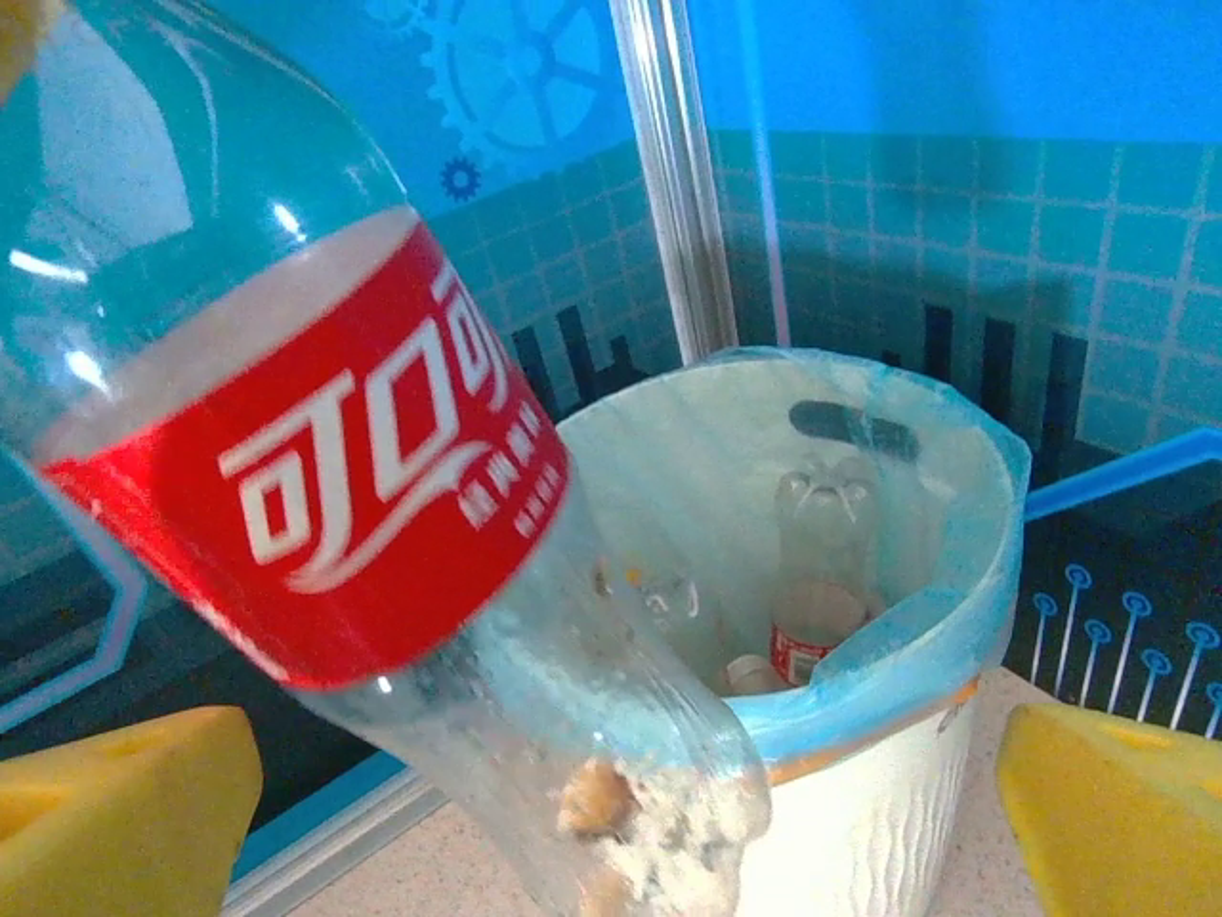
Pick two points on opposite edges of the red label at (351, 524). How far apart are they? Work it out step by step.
Physical size ~ 4.4 cm
Edge pixels: (249, 369), (432, 647)
Size in pixels = sqrt((432 - 249)**2 + (647 - 369)**2) = 333 px
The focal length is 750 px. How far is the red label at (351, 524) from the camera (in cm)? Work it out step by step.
Distance = focal length * physical size / size in pixels = 750 * 4.4 / 333 = 9.9 cm
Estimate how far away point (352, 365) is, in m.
0.091
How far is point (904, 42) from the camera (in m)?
0.419
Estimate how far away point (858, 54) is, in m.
0.446
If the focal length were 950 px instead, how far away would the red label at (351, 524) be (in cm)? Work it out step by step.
Distance = focal length * physical size / size in pixels = 950 * 4.4 / 333 = 12.6 cm
